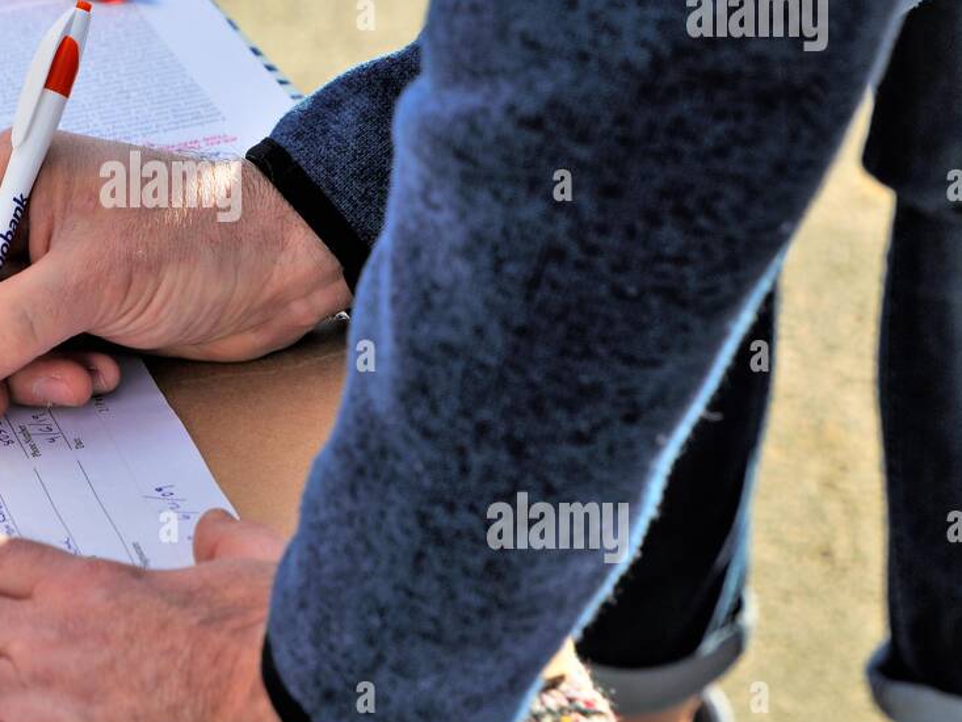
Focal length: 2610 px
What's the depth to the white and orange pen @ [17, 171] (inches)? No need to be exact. Somewhere near 30 inches.
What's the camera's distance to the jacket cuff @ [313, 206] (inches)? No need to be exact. Depth: 32 inches.
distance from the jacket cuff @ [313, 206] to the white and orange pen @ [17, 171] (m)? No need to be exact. I'd say 0.10 meters.
